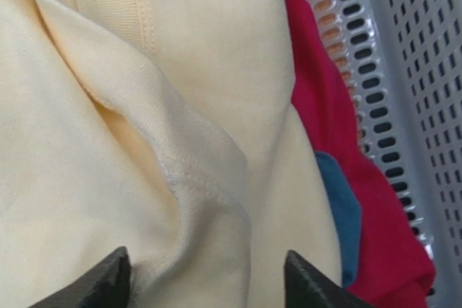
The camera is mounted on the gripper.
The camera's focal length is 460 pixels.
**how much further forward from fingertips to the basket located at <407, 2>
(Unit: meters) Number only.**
0.151

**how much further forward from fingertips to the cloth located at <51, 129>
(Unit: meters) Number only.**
0.043

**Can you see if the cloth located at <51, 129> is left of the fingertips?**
Yes.

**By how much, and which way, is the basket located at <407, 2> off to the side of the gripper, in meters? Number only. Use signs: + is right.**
0.103

